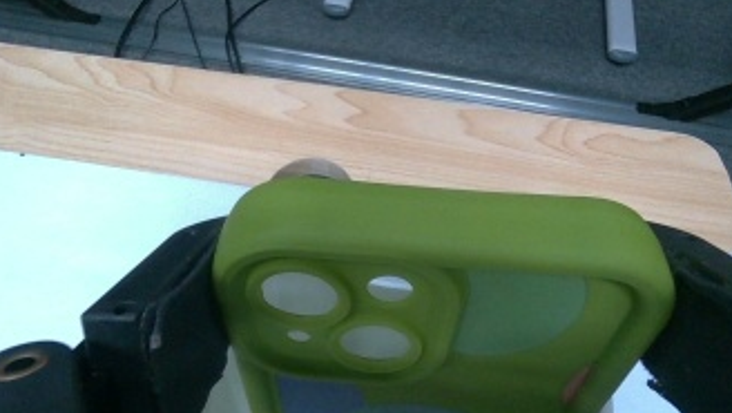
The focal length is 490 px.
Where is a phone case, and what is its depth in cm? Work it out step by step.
Pixel: (447, 315)
Opposite edges: (230, 333), (657, 333)
Apparent span = 657 - 230 = 427 px
Real span: about 7.0 cm
Depth = focal length * real span / apparent span = 490 * 7.0 / 427 = 8.0 cm
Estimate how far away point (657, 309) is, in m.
0.07
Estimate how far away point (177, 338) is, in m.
0.07
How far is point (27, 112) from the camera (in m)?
0.30
